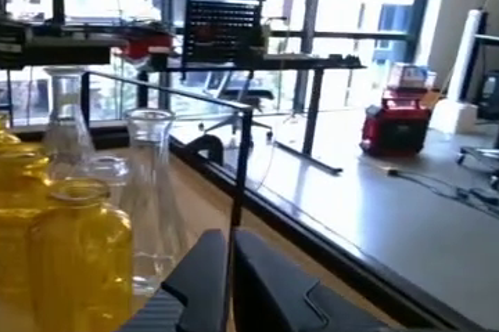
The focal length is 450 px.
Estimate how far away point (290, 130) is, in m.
4.149
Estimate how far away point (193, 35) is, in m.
2.422
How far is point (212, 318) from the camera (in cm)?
6.3
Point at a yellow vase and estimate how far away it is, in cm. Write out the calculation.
Position in the image: (82, 234)
Edge pixels: (29, 262), (130, 257)
Span in pixels = sqrt((130 - 29)^2 + (262 - 257)^2) = 101 px
Actual span: about 5.8 cm
Depth = focal length * actual span / span in pixels = 450 * 5.8 / 101 = 25.8 cm
